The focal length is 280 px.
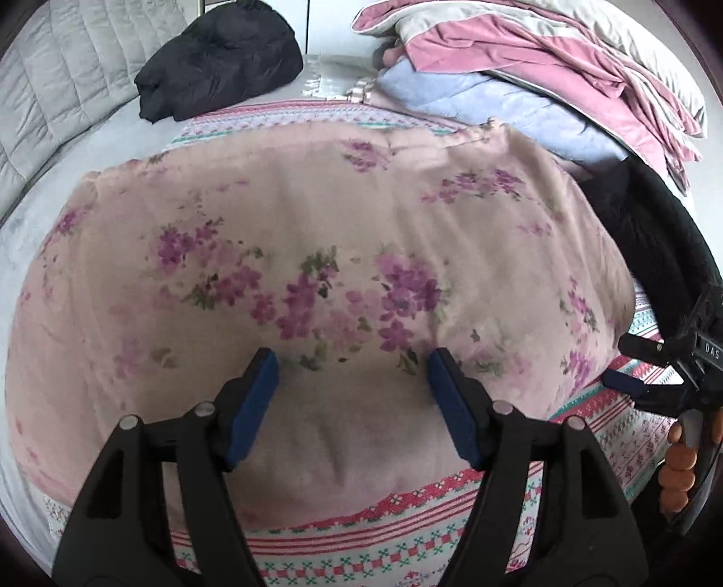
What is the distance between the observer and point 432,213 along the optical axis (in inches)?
6.97

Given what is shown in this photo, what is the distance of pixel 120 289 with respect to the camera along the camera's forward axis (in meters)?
0.114

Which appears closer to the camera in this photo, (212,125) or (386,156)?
(386,156)

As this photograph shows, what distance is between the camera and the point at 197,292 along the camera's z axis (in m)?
0.124

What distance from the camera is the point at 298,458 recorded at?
9.0 centimetres

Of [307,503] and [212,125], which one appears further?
[212,125]

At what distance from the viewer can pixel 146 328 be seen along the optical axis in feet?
0.353

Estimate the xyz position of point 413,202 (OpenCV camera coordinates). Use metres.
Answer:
(0.043, -0.057, 0.183)

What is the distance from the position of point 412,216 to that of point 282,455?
0.153 metres

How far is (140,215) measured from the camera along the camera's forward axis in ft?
0.478

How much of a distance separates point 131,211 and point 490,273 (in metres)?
0.243

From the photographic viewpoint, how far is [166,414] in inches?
3.52

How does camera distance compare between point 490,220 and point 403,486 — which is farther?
point 490,220

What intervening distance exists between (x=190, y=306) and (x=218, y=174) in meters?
0.114

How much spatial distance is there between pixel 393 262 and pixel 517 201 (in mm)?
146

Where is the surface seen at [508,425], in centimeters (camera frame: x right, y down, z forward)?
(4.6, 4.1, 6.4)

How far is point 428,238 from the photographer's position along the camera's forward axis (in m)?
0.161

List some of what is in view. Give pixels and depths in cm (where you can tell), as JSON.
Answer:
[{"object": "pink floral garment", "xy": [344, 235], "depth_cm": 15.5}, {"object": "striped knit blanket", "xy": [398, 556]}]
